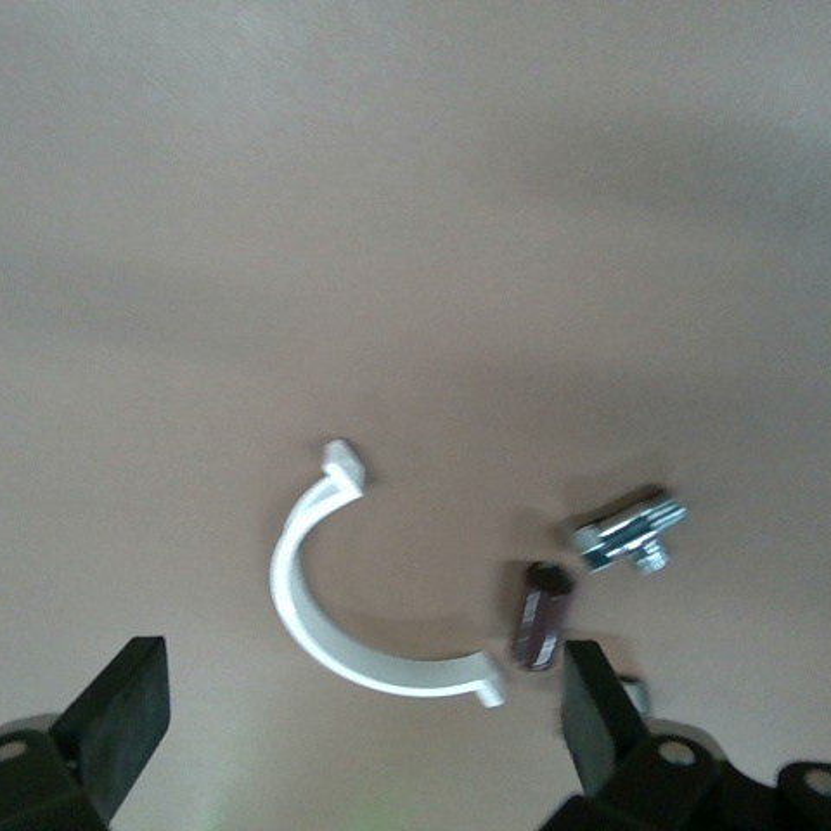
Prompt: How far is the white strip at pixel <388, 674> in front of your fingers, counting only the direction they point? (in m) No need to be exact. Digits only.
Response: 0.26

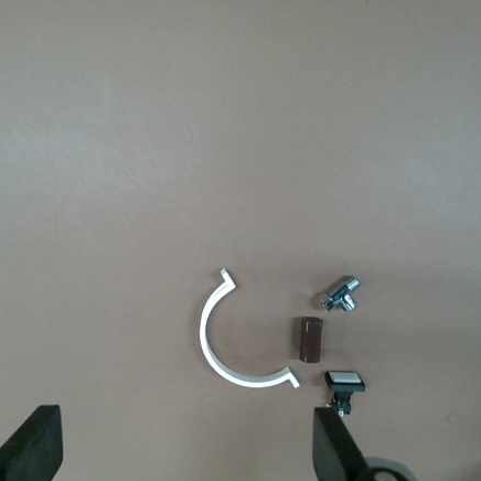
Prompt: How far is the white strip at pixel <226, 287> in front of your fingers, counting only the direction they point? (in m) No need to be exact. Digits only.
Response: 0.43

